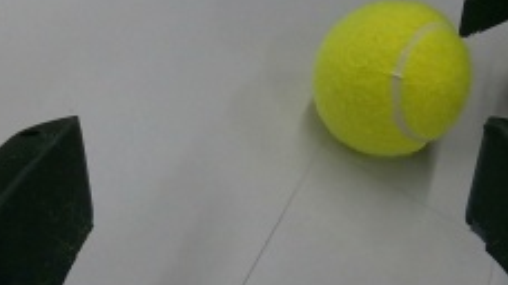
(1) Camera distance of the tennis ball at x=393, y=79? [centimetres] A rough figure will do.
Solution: About 18 cm.
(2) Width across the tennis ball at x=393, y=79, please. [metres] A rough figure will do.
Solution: About 0.06 m.
